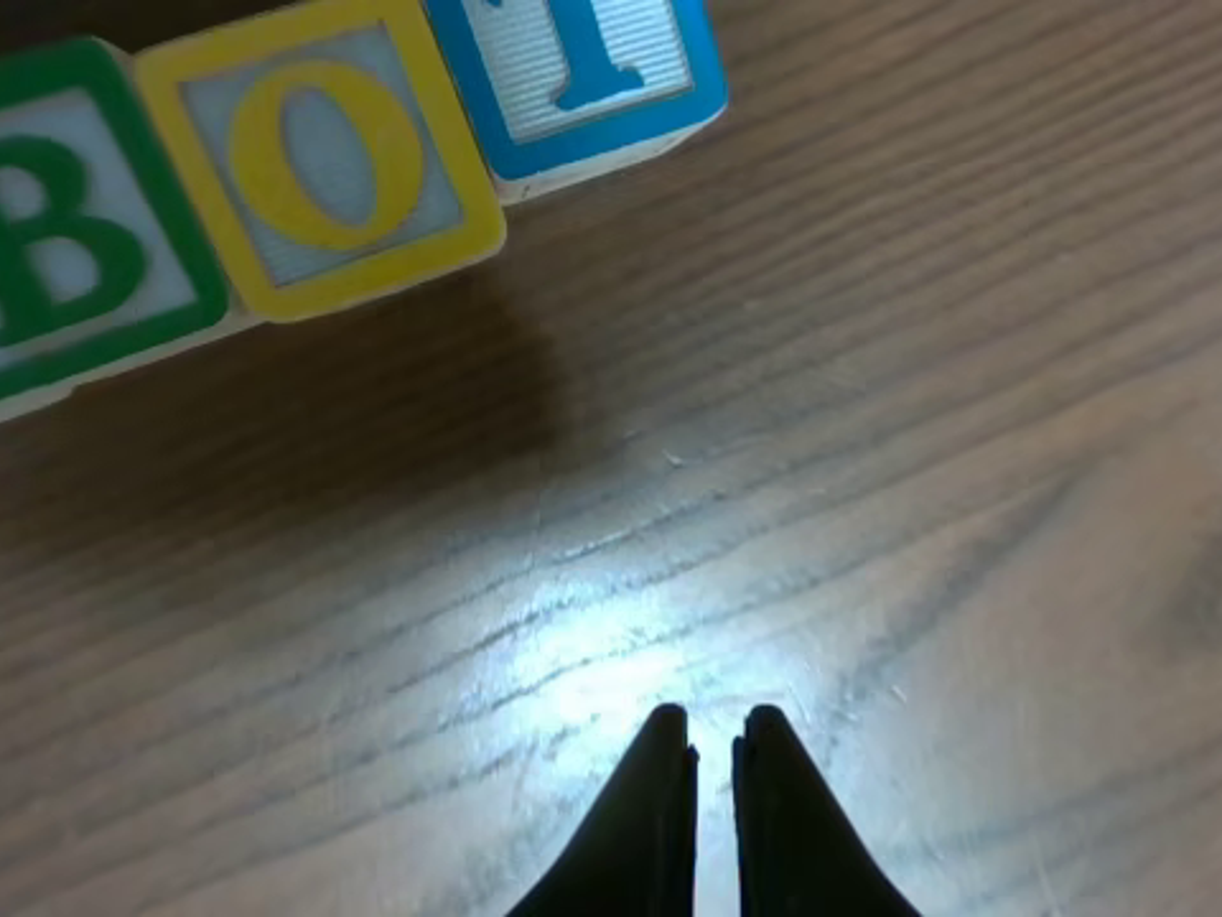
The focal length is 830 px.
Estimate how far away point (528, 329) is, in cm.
12.7
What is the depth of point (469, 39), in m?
0.090
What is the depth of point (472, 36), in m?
0.090
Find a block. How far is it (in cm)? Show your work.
Location: (304, 100)
Edge pixels: (193, 201), (455, 102)
Size in pixels = √((455 − 193)² + (201 − 102)²) = 280 px
Physical size ≈ 2.9 cm
Depth = focal length × physical size / size in pixels = 830 × 2.9 / 280 = 8.6 cm
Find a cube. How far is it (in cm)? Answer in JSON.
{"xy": [54, 276], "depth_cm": 8.4}
